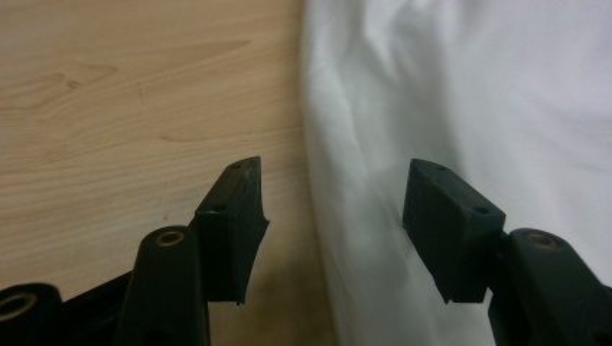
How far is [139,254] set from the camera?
0.208 ft

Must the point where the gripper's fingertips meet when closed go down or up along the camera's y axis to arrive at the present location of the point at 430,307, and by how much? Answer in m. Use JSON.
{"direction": "down", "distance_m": 0.035}

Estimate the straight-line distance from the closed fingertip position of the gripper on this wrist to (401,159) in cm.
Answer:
3.6

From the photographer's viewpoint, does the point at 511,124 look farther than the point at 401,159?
Yes

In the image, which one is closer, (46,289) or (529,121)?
(46,289)

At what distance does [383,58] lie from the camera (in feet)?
0.52

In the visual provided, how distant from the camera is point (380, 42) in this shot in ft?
0.53

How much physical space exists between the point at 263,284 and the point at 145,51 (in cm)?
14.3

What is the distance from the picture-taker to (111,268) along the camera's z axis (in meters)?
0.12

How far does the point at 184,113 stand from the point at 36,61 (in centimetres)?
8.9

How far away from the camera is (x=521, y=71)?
0.18m

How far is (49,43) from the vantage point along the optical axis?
0.17 meters

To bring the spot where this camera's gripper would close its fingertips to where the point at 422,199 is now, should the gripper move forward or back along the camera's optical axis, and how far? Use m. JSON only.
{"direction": "back", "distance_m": 0.022}

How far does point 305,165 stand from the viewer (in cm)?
14.9

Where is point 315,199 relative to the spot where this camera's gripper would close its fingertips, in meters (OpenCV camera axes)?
(-0.006, 0.004, 0.023)

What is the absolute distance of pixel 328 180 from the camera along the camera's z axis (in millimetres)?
121

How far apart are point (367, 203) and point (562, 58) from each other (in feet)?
0.56

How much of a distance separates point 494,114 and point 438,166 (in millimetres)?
95

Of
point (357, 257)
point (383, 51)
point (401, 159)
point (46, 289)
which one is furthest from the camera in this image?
point (383, 51)

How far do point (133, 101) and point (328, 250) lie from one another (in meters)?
0.12

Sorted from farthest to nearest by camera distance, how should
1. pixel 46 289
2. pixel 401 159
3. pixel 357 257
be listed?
pixel 401 159 → pixel 357 257 → pixel 46 289

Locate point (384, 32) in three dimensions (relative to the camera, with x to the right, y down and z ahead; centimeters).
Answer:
(4.2, -7.5, 16.6)

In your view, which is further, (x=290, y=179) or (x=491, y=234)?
(x=290, y=179)

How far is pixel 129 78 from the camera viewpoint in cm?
16.5

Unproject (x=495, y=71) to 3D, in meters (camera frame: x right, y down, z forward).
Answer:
(0.107, -0.058, 0.176)

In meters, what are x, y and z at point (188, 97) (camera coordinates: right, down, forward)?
(-0.061, -0.040, 0.162)

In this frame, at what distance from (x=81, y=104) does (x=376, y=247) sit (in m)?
0.16
